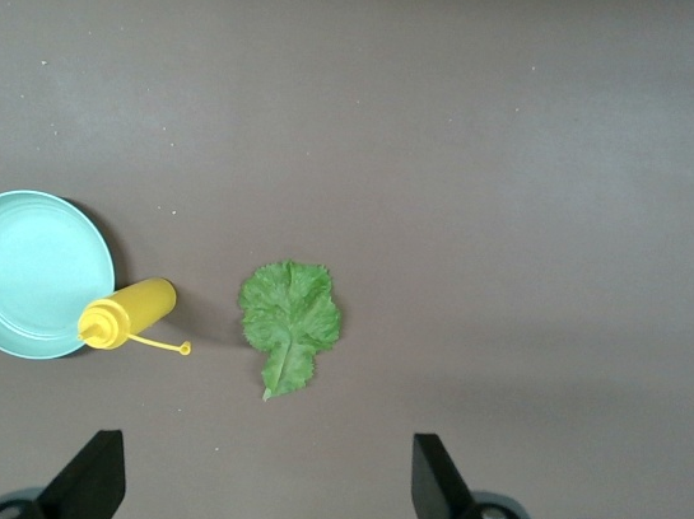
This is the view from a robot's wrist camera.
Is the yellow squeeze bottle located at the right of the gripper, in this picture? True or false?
False.
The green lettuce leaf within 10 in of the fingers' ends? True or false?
False.
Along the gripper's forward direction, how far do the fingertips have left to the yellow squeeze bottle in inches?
11.0 in.
